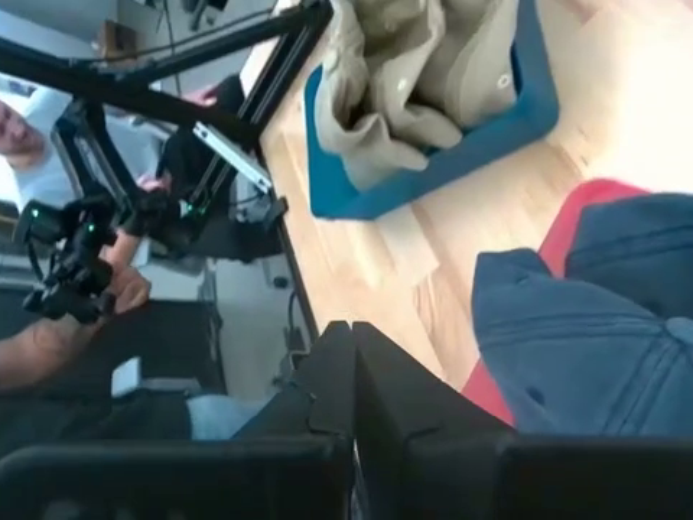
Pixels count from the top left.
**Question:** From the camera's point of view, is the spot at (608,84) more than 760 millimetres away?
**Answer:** nope

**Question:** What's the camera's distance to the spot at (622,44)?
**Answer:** 36 centimetres

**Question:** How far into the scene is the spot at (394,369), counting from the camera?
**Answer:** 8 centimetres

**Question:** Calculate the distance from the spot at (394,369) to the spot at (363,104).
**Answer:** 33 centimetres

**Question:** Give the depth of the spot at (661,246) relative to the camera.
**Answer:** 26 centimetres

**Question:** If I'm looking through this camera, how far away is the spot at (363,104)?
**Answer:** 38 centimetres

